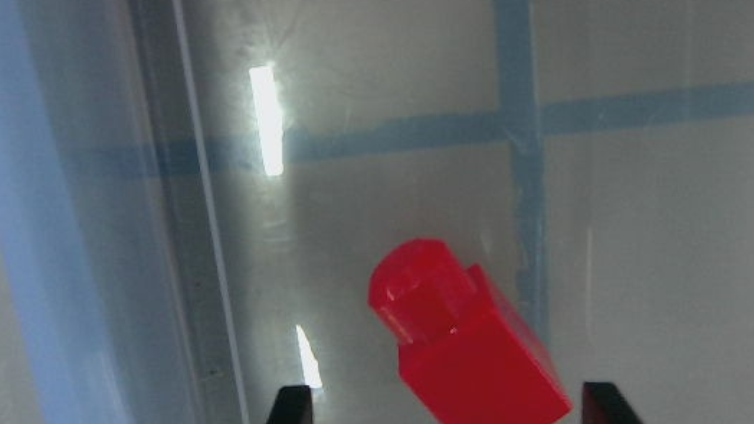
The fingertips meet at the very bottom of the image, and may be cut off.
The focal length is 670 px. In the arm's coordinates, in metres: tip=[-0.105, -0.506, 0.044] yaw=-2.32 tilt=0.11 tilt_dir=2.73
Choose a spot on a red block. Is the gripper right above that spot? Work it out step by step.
Red block: pixel (471, 355)
Where the gripper would land: (439, 384)
Gap right in the image ≈ 0.009 m
Gap up in the image ≈ 0.007 m
Image right, in the arm's axes = (cos(yaw), sin(yaw)) = (cos(-2.32), sin(-2.32)) = (-0.681, -0.732)
Image up, in the arm's axes = (-sin(yaw), cos(yaw)) = (0.732, -0.681)
Move = gap right · image right + gap up · image up = 0.009 · (-0.681, -0.732) + 0.007 · (0.732, -0.681) = (-0.001, -0.011) m
Goal = tip + move = (-0.105, -0.506) + (-0.001, -0.011) = (-0.106, -0.517) m
Length of the move = √((-0.001)² + (-0.011)²) = 0.011 m
Lined up (within 0.02 m)? 0.011 < 0.02, so yes
